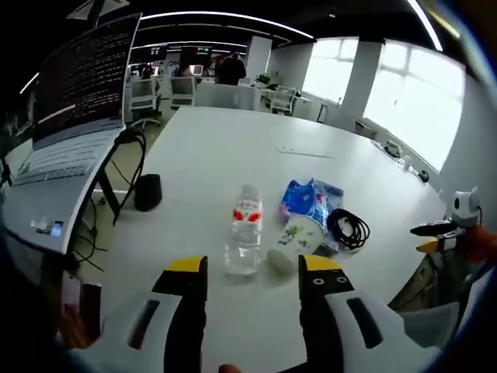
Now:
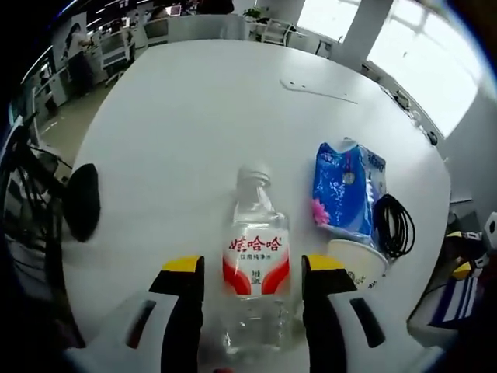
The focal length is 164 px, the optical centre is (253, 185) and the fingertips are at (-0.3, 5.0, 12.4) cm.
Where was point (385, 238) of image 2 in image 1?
[339, 233]
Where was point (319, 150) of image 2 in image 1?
[290, 184]
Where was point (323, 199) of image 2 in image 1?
[287, 206]
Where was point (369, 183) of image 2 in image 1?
[326, 203]
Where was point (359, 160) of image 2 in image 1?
[313, 187]
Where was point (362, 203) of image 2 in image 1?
[311, 207]
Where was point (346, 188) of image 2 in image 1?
[304, 202]
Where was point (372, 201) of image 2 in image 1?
[327, 213]
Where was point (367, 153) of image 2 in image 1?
[323, 185]
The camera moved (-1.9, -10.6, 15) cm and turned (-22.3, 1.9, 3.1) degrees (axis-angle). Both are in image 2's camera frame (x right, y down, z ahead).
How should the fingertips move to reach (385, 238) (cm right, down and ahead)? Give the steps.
Match in image 1: (339, 233)
Lens distortion: too large to triangulate
Depth ≈ 16.1 cm
Right of the camera ≈ 18.0 cm
Down from the camera ≈ 7.2 cm
From the fingertips = (right, down, depth) - fingertips = (18.0, 7.2, 16.1) - (-0.3, 5.0, 12.4) = (18.3, 2.2, 3.7) cm
Between the fingers? no
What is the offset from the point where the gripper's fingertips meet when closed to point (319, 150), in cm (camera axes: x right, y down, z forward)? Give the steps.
Match in image 1: (290, 184)
Lens distortion: small
Corrected for the turn = (290, 184) rotated by (22.3, -1.9, -3.1) degrees = (285, 115)
Disparity in y = 115 - 150 = -35 px
Pixels from centre = 115 - 185 = -70 px
Depth = (focal length · move down - pixels from centre · move ahead) / disparity = (164 · (-10.6) - (-70) · 15) / (-35) = (-1738.4 - (-1050)) / (-35) = -688.4 / (-35) = 19.7 cm
Right of the camera ≈ 8.5 cm
Down from the camera ≈ -4.5 cm
From the fingertips = (right, down, depth) - fingertips = (8.5, -4.5, 19.7) - (-0.3, 5.0, 12.4) = (8.8, -9.5, 7.3) cm
Between the fingers? no
